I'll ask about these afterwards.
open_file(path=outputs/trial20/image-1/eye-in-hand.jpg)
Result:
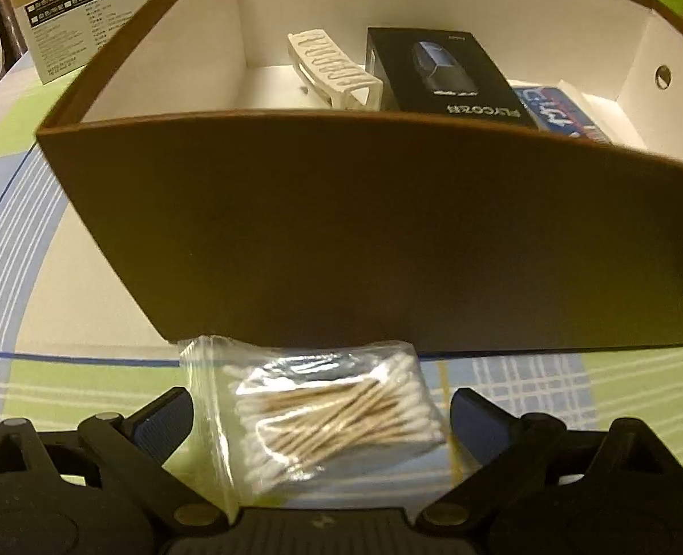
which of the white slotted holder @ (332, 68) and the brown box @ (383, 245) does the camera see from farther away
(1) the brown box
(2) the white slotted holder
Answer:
(2) the white slotted holder
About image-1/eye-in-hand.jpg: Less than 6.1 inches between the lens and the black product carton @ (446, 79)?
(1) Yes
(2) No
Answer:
(2) No
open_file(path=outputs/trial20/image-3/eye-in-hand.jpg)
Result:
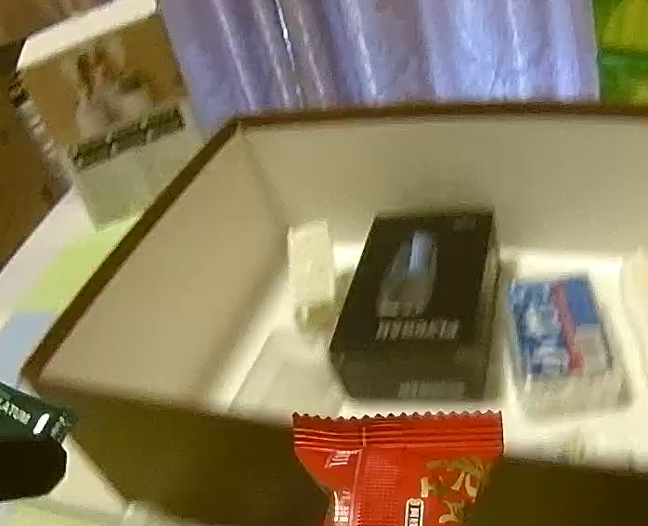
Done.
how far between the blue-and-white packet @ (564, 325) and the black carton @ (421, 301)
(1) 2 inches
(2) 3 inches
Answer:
(2) 3 inches
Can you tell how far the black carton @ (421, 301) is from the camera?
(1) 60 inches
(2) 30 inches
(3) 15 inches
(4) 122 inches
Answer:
(3) 15 inches
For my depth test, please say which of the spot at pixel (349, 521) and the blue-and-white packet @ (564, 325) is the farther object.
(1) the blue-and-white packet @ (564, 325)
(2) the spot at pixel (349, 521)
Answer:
(1) the blue-and-white packet @ (564, 325)
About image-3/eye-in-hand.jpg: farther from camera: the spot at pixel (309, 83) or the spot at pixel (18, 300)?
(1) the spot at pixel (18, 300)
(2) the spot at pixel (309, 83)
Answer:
(2) the spot at pixel (309, 83)
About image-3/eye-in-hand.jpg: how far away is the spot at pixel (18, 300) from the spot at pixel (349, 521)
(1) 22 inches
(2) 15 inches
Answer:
(1) 22 inches
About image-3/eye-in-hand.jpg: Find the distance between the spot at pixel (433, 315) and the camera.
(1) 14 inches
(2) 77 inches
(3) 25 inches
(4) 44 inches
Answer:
(1) 14 inches
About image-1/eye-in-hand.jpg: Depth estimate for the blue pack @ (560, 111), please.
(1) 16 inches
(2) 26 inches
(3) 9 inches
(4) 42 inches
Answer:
(3) 9 inches
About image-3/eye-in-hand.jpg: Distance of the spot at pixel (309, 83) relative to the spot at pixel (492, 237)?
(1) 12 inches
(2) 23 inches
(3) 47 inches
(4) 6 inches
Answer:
(3) 47 inches
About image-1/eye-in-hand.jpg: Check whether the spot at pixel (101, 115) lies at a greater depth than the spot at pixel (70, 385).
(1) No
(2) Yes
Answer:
(1) No
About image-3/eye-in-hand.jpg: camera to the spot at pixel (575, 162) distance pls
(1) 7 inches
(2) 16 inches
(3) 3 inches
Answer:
(2) 16 inches
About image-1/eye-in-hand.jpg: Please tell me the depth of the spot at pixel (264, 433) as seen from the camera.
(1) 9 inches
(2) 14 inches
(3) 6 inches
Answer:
(3) 6 inches
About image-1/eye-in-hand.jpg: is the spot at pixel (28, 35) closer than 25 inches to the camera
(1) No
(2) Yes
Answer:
(2) Yes
